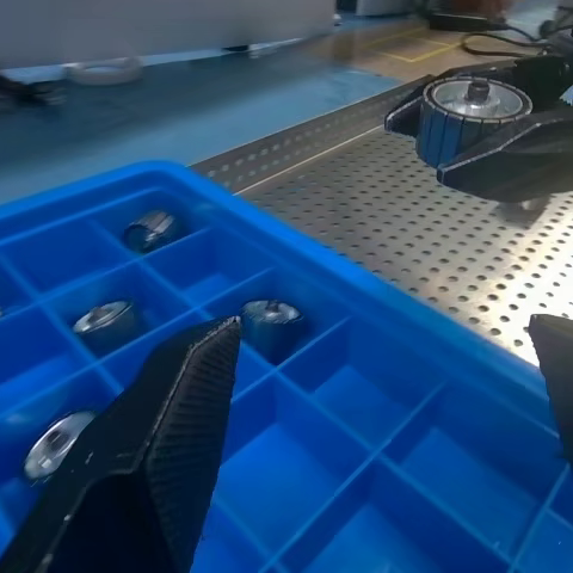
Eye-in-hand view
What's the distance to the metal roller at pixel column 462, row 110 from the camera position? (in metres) 0.158 m
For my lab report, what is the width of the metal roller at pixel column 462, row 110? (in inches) 1.4 in
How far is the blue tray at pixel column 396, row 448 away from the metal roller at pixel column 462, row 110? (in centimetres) 13.2 cm
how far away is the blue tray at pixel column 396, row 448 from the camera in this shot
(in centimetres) 19.2 cm
